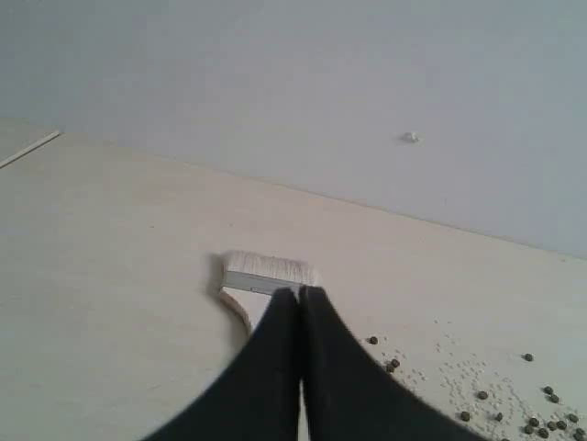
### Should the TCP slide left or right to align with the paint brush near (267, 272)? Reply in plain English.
Left.

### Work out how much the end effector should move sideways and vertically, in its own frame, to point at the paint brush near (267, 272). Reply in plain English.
You'd move 29 mm left and 180 mm down.

